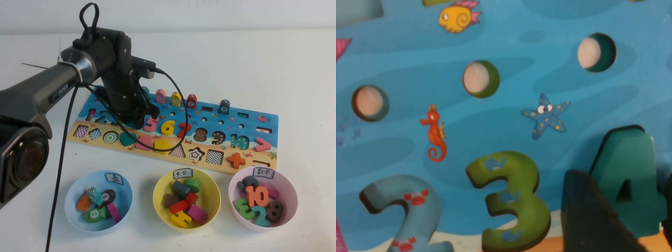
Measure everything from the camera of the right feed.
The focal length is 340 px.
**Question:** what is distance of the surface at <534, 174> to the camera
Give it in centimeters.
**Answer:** about 10.8 cm

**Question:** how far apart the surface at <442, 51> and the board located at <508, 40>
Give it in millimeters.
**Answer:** about 19 mm

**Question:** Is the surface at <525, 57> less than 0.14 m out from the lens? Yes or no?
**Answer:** yes

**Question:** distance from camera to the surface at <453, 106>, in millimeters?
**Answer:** about 98 mm

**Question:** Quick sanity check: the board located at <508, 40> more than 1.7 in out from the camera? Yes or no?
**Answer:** yes

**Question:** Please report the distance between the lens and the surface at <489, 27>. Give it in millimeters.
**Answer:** about 94 mm

